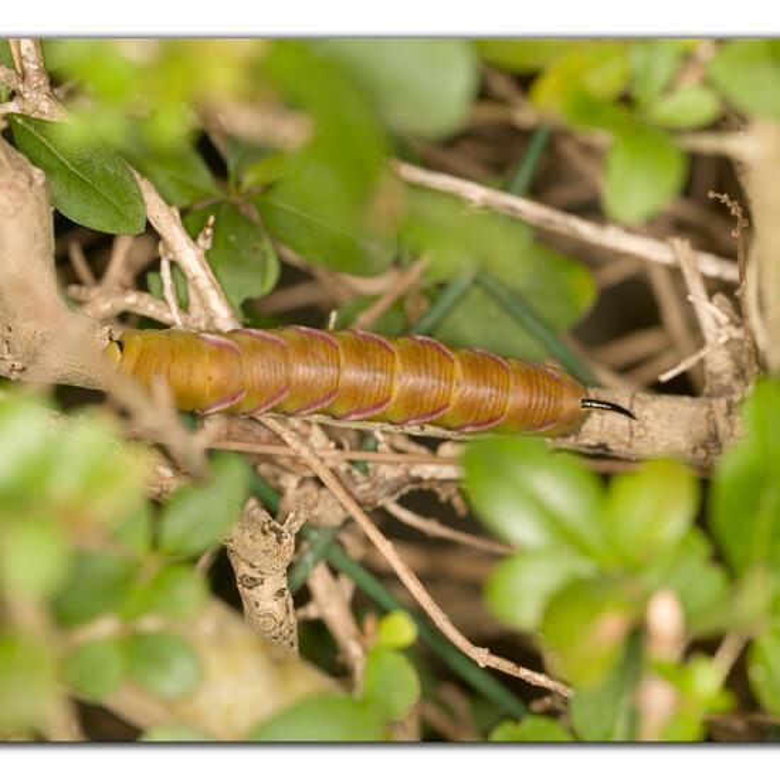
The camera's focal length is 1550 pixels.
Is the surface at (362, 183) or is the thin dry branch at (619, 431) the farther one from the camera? Of the surface at (362, 183) and the thin dry branch at (619, 431), the more distant from the viewpoint is the thin dry branch at (619, 431).
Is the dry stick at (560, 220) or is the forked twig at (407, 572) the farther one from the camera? Of the dry stick at (560, 220) and the forked twig at (407, 572), the more distant from the viewpoint is the dry stick.
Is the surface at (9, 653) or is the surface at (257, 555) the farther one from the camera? Of the surface at (9, 653) and the surface at (257, 555), the more distant from the viewpoint is the surface at (257, 555).
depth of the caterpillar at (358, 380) The distance between the lens and the caterpillar at (358, 380) is 0.260 meters.
